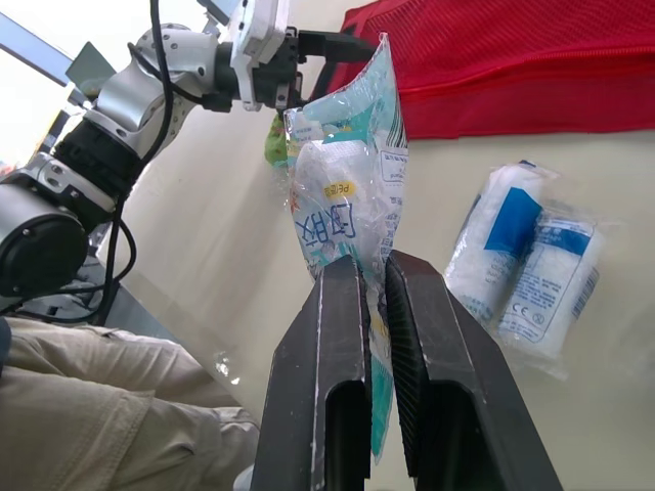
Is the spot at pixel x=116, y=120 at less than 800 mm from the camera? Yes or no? yes
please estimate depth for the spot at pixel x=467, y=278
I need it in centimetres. 20.8 cm
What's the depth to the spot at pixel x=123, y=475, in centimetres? 54.3 cm
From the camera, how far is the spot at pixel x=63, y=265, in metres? 0.325 m
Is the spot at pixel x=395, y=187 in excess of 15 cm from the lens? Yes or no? no
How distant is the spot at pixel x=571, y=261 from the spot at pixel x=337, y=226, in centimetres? 13.7 cm
